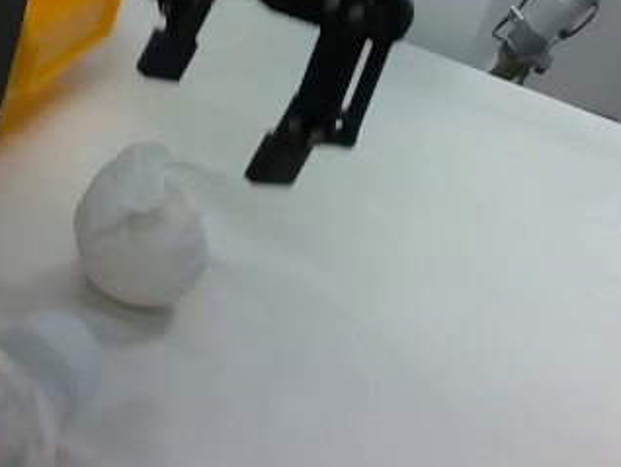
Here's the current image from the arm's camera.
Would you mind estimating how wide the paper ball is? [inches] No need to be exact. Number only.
2
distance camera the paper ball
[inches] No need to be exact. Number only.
17
